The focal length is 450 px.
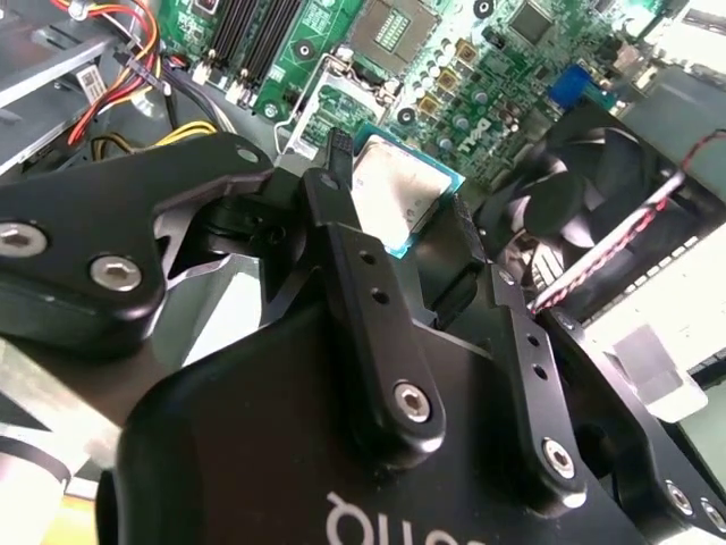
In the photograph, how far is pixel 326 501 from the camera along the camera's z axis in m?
0.06

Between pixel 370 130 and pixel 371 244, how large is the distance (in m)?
0.06

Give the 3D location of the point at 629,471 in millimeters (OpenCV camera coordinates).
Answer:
(57, 43, 95)

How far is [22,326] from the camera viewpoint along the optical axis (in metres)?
0.06

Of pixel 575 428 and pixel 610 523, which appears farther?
pixel 575 428

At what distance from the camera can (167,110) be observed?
0.29 m

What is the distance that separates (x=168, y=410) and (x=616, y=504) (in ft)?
0.27

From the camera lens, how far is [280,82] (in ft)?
0.91

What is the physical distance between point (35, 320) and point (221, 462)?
1.26 inches

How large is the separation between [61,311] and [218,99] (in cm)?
26.4

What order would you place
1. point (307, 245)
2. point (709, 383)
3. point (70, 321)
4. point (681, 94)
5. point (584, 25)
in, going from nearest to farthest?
point (70, 321) → point (307, 245) → point (681, 94) → point (584, 25) → point (709, 383)

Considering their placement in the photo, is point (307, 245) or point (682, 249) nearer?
point (307, 245)

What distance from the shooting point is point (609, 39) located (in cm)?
26.3

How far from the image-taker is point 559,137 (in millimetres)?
243

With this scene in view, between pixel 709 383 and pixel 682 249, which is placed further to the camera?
pixel 709 383

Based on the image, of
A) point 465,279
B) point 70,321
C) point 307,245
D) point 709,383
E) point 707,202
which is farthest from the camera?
point 709,383

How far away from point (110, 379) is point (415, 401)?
45 millimetres

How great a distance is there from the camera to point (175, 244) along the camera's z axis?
95 millimetres

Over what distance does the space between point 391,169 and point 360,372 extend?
93 millimetres

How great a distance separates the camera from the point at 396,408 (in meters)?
0.07

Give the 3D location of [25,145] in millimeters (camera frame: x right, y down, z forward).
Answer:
(-169, -63, 224)

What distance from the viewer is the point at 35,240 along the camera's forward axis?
0.06 meters

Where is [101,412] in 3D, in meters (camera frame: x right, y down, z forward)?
(-0.035, 0.019, 0.061)
